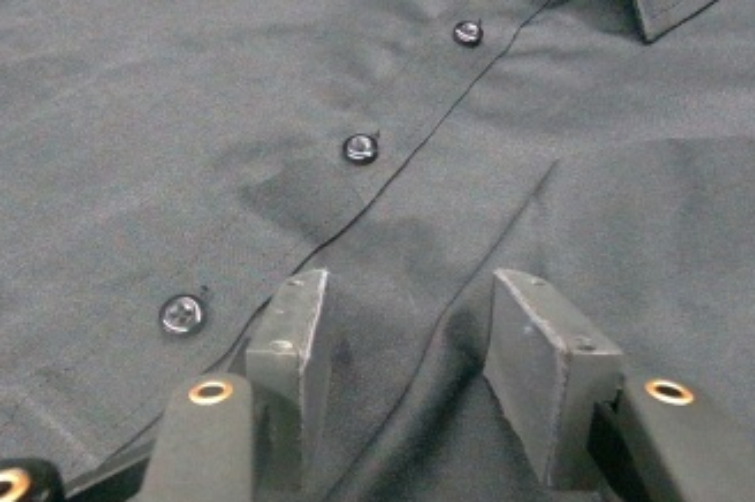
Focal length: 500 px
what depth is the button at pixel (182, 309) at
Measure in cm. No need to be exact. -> ~12 cm.
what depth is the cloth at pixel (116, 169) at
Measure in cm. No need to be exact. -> ~15 cm.
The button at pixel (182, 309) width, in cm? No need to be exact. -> ~1 cm.
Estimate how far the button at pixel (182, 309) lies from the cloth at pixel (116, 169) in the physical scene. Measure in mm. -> ~63 mm.
